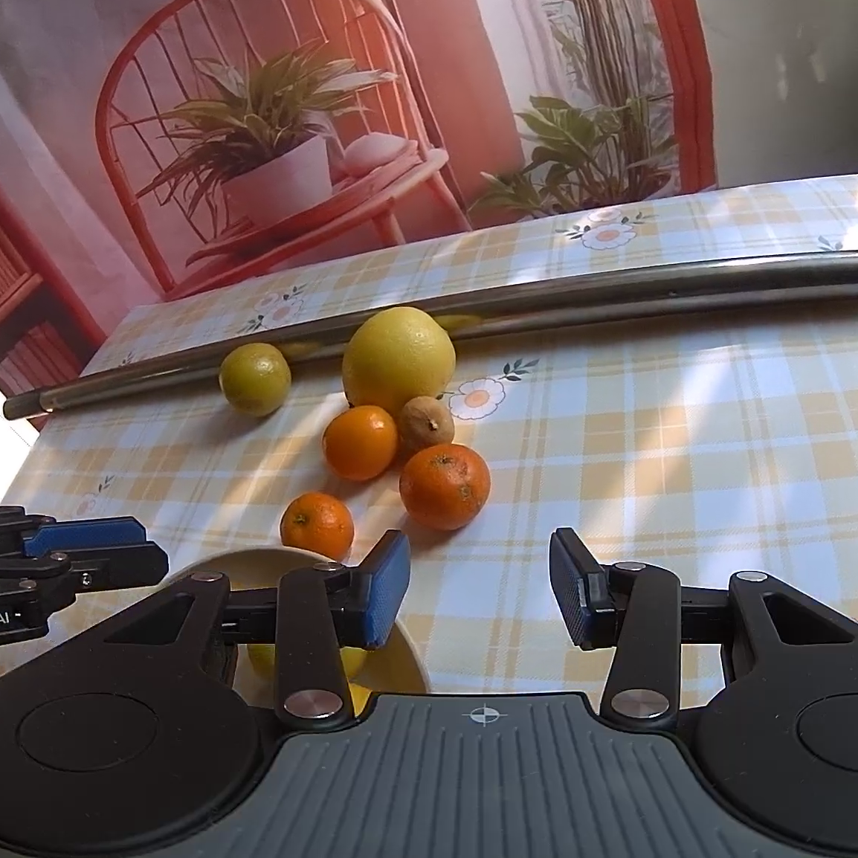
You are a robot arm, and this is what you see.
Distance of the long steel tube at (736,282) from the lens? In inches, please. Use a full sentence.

Along the camera's viewing axis, the long steel tube at (736,282) is 10.3 inches out.

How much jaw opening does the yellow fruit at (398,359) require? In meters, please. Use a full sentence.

For the yellow fruit at (398,359), the width is 0.060 meters.

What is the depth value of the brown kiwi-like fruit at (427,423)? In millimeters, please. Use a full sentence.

Seen from the camera, the brown kiwi-like fruit at (427,423) lies at a depth of 262 millimeters.

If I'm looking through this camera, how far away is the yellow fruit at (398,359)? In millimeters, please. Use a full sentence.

The estimated depth of the yellow fruit at (398,359) from the camera is 271 millimeters.

